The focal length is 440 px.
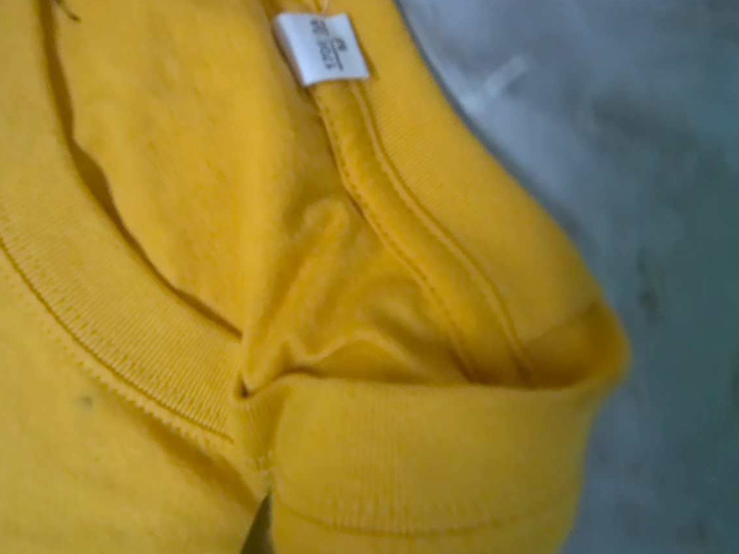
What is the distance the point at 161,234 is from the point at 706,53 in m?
0.125

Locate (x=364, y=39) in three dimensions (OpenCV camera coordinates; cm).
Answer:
(-0.1, -4.7, 9.3)

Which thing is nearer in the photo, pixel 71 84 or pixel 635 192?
pixel 71 84

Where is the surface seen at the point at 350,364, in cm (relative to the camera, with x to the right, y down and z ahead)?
(-0.4, 1.7, 9.2)

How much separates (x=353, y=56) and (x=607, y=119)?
0.193 feet

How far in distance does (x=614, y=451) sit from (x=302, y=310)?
0.087m

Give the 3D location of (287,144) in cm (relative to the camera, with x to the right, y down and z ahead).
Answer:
(-1.7, -2.5, 8.8)

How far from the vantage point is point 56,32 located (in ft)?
0.277

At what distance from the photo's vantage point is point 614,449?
0.390 ft

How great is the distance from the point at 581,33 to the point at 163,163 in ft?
0.310

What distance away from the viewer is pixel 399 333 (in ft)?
0.307

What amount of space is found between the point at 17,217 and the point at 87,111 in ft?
0.086

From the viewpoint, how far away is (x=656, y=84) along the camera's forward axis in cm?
10.5

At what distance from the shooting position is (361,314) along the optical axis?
0.093m

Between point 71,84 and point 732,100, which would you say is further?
point 732,100

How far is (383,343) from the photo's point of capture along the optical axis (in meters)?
0.092

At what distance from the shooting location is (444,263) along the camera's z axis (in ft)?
0.315

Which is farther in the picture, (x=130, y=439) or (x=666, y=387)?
(x=666, y=387)

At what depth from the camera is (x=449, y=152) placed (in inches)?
3.83

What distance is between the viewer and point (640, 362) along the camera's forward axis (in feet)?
0.380
